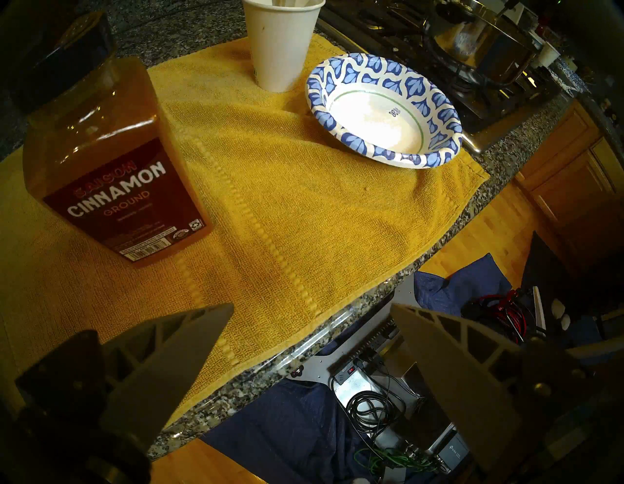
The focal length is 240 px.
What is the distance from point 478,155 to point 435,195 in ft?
0.43

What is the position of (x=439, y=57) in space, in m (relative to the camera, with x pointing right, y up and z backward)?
(0.200, 0.290, -0.318)

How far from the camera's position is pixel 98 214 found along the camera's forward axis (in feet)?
0.35

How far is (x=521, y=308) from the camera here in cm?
91.6

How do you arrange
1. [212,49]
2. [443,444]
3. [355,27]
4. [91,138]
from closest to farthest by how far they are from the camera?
1. [91,138]
2. [212,49]
3. [355,27]
4. [443,444]

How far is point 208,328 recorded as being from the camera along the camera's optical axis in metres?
0.09

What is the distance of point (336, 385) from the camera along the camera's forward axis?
0.86m

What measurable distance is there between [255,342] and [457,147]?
0.877ft

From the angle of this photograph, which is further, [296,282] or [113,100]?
[296,282]

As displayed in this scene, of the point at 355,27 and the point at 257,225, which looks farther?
the point at 355,27

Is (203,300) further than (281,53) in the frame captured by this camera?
No

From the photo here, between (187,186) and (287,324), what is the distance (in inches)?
4.83

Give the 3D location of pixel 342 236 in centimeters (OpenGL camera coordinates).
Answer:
(2.9, 0.6, -22.0)

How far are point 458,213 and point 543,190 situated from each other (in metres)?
1.83

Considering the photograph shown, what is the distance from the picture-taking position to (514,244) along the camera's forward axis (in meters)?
1.36

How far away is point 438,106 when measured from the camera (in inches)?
10.50

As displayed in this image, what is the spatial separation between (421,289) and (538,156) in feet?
4.15

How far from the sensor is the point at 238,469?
0.74 meters

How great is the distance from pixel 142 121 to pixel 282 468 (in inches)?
44.97

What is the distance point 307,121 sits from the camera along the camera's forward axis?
252 millimetres

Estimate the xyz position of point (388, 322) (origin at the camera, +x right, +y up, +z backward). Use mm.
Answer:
(315, -328, -947)

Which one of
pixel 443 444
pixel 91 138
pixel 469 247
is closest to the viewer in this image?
pixel 91 138

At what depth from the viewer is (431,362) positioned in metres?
0.08
